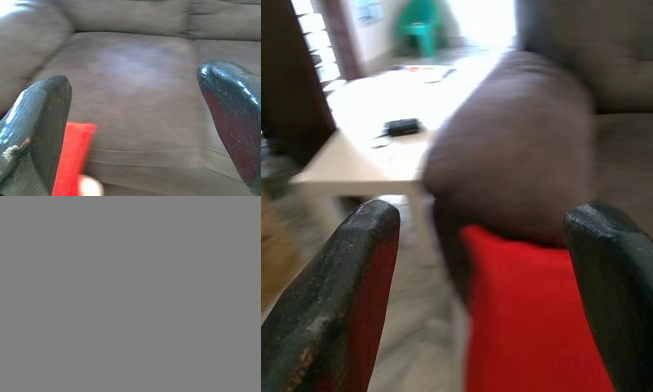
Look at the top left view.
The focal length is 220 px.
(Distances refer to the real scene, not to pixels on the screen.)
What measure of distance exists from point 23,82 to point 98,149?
0.276 m

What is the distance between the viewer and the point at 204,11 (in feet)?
2.786

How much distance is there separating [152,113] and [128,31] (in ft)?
1.448

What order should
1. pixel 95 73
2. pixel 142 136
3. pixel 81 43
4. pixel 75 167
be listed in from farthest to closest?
pixel 81 43, pixel 95 73, pixel 142 136, pixel 75 167

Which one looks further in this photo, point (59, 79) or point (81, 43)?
point (81, 43)

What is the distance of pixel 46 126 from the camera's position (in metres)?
0.067

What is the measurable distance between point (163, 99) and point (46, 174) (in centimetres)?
51.4

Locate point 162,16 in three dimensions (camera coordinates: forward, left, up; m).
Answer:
(0.848, -0.121, 0.315)

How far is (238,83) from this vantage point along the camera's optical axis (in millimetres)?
75

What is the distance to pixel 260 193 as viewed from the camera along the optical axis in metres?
0.073

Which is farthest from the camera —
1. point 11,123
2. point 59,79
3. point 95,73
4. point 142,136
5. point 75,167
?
point 95,73

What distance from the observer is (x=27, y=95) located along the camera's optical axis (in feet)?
0.226

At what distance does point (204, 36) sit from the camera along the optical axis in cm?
87.2

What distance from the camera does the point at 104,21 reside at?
0.847 meters

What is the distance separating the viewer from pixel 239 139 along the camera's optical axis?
0.077 m

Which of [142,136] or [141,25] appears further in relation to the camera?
[141,25]

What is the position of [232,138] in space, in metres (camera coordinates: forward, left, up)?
(0.082, -0.036, -0.014)

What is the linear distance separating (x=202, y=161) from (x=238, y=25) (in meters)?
0.584

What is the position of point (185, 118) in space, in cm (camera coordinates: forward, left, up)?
(55.2, -13.2, -4.9)

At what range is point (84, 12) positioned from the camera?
83.9cm

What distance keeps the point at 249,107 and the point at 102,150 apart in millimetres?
493

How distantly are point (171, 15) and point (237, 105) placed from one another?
848 millimetres
